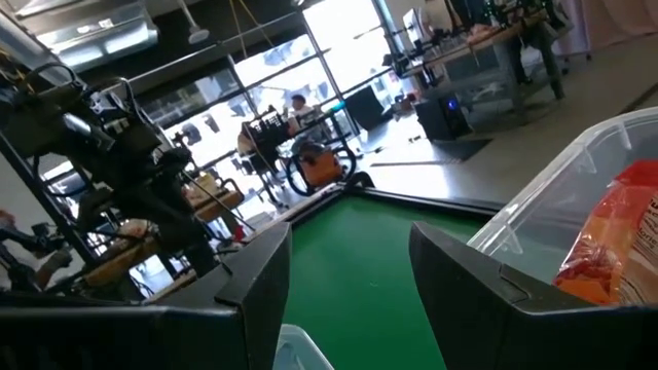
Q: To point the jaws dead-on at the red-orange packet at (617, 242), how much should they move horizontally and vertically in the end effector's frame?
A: The gripper should go 0.136 metres right and 0.029 metres down.
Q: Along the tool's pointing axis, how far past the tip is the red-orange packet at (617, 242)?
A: Still 0.050 metres.
